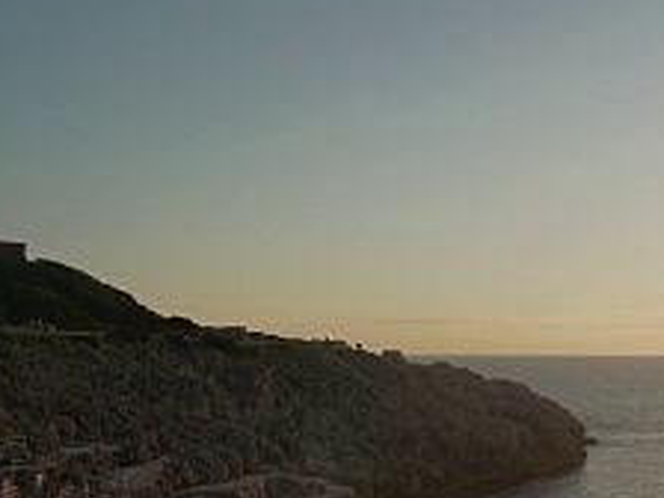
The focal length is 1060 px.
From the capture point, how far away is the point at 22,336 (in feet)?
263

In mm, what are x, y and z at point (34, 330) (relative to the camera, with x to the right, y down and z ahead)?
(-21216, 6236, 83204)

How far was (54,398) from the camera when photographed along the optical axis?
71.6 metres

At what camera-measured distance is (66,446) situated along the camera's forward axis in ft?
208

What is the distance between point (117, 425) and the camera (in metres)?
72.0

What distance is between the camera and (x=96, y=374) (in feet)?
258

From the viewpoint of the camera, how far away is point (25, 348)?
77.9 metres

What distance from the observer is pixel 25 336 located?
80350 mm

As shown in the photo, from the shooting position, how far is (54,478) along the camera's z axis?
48473 millimetres

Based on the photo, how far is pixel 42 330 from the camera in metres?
83.9

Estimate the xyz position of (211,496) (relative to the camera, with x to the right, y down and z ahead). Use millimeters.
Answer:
(-6727, 14471, 63090)
